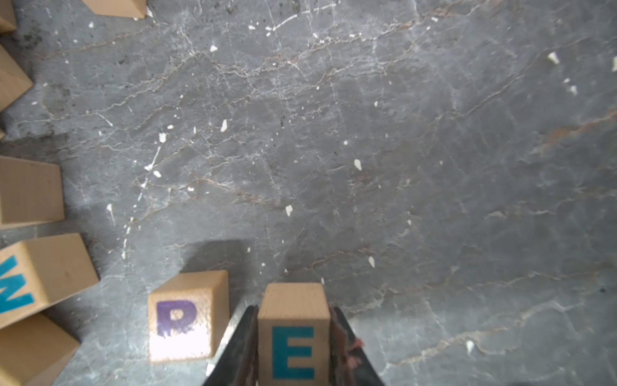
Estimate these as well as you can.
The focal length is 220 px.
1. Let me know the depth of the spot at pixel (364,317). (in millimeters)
About 132 millimeters.
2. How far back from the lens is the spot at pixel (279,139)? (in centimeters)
About 13 centimeters.
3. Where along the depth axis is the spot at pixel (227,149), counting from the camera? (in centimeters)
About 13 centimeters.
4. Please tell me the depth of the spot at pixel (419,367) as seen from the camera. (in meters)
About 0.13 meters.
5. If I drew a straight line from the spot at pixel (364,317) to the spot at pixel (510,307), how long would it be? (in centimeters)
About 10 centimeters.
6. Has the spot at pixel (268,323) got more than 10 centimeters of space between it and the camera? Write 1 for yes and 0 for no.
0
